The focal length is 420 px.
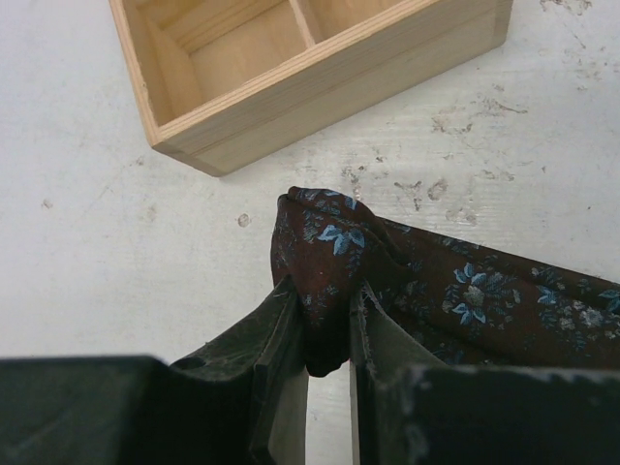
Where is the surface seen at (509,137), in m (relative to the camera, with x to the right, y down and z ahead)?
(0.091, -0.043, 0.184)

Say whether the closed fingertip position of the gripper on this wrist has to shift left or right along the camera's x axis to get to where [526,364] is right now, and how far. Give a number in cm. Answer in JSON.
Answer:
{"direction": "right", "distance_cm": 8.1}

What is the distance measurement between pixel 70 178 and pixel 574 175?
0.279 m

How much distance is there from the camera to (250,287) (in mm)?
218

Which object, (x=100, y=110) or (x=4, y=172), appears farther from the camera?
(x=4, y=172)

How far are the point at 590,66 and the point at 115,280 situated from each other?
0.265 m

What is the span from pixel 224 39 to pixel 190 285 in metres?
0.138

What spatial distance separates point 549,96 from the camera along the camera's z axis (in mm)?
180

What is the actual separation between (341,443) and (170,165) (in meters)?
0.173

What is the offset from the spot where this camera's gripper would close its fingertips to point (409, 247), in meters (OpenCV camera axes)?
(0.038, -0.012, 0.037)

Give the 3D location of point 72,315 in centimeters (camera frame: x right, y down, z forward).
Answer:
(-13.9, 4.9, 25.5)

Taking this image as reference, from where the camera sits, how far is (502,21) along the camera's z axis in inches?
6.76

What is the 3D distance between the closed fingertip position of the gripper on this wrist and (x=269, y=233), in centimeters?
7.6

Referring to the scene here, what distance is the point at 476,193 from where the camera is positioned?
18.6 cm

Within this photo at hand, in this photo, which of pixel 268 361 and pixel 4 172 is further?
pixel 4 172

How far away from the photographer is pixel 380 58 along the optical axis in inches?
6.75

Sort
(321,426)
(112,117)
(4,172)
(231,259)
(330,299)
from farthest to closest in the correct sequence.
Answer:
1. (4,172)
2. (112,117)
3. (231,259)
4. (321,426)
5. (330,299)

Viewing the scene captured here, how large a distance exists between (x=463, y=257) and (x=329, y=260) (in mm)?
82

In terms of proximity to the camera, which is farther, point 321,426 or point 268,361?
point 321,426

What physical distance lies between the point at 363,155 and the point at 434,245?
0.058 metres

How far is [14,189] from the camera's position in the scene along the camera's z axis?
0.930 feet

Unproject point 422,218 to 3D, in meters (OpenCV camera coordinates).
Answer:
(0.053, -0.007, 0.193)

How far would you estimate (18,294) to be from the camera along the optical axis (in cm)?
27.1

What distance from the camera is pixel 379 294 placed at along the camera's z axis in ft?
0.482

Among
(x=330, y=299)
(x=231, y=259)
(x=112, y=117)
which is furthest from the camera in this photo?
(x=112, y=117)

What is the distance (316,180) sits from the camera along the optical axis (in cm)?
21.4

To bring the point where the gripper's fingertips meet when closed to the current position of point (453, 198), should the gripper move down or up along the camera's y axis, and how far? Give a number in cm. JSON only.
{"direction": "up", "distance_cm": 3.5}
